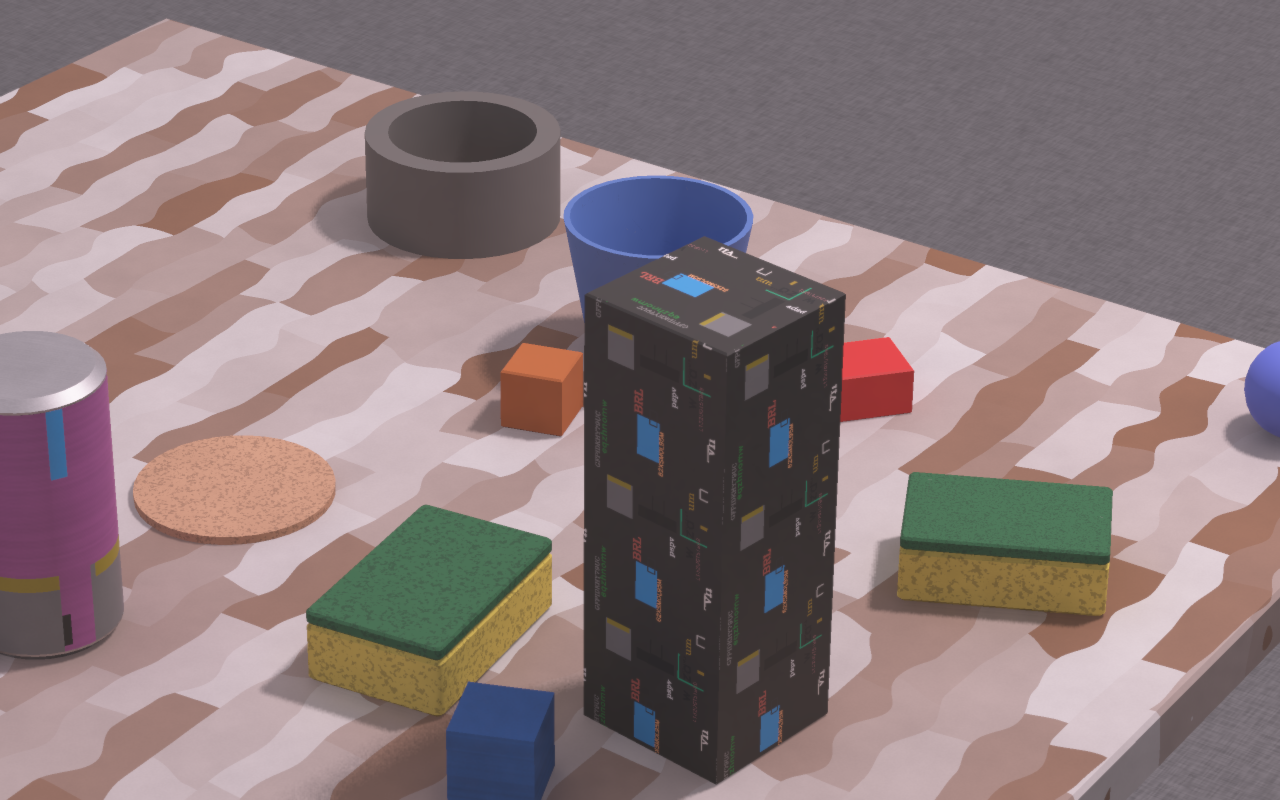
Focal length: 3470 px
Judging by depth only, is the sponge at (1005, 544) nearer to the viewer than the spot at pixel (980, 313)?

Yep

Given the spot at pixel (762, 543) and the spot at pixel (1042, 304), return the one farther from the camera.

The spot at pixel (1042, 304)

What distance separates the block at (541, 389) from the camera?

5.2 feet

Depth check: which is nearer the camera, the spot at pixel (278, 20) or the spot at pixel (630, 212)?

The spot at pixel (630, 212)

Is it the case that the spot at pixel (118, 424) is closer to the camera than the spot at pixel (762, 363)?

Nope

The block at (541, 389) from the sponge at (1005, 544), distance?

0.8 feet

